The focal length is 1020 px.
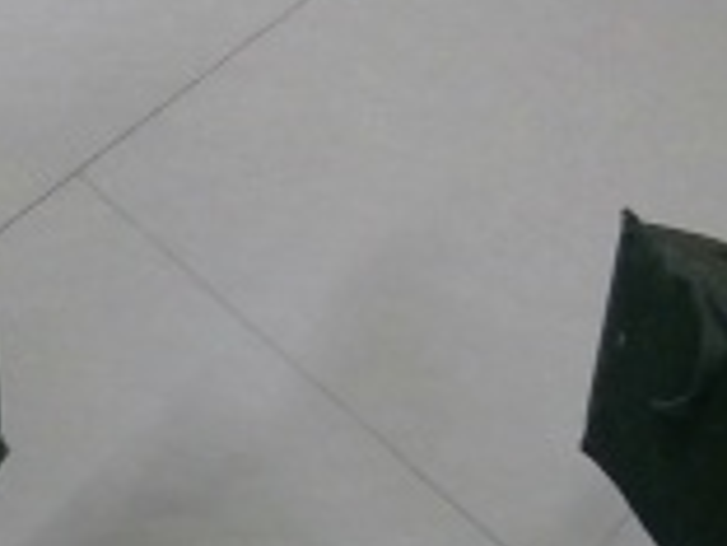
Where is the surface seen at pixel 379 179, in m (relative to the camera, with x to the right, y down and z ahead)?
(0.002, -0.014, 0.162)

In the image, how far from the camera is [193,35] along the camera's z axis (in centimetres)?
17.2

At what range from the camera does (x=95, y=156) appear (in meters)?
0.156

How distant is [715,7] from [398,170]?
69 mm

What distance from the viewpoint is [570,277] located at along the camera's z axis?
15.8 centimetres

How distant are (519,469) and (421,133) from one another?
5.8 cm

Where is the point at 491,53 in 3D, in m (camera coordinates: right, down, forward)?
(0.021, -0.036, 0.180)

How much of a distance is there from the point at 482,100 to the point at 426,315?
43mm

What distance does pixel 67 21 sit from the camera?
16.9cm

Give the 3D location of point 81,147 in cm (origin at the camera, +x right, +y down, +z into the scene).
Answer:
(-4.4, -2.0, 15.6)

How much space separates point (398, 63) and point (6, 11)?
66 mm

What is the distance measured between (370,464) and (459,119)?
63 mm

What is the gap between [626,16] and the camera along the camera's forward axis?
0.189 meters

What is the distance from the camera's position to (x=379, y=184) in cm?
16.2

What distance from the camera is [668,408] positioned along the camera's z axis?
0.315ft

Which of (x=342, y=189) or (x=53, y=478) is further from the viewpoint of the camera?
(x=342, y=189)

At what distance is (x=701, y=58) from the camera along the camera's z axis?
18.6 cm

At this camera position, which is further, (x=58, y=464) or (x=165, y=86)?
(x=165, y=86)

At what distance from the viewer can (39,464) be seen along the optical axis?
12.8 centimetres
